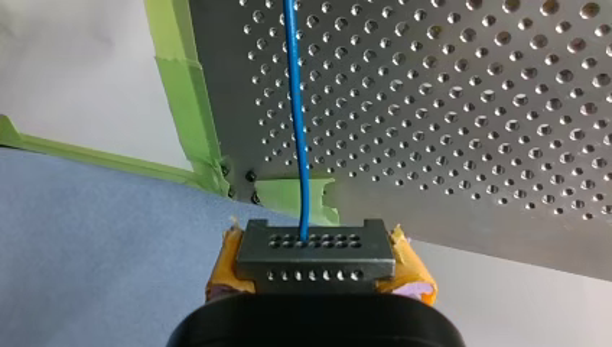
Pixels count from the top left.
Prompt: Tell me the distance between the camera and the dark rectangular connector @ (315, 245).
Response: 121 millimetres

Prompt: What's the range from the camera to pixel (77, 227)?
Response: 583 millimetres

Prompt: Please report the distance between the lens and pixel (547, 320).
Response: 428 millimetres

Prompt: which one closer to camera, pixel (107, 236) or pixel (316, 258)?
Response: Pixel (316, 258)

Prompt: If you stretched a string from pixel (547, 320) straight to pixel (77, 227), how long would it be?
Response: 570 millimetres

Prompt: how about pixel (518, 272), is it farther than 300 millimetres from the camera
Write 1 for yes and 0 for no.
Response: 1

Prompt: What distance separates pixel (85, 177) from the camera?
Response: 537 millimetres

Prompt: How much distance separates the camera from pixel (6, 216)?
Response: 592 millimetres

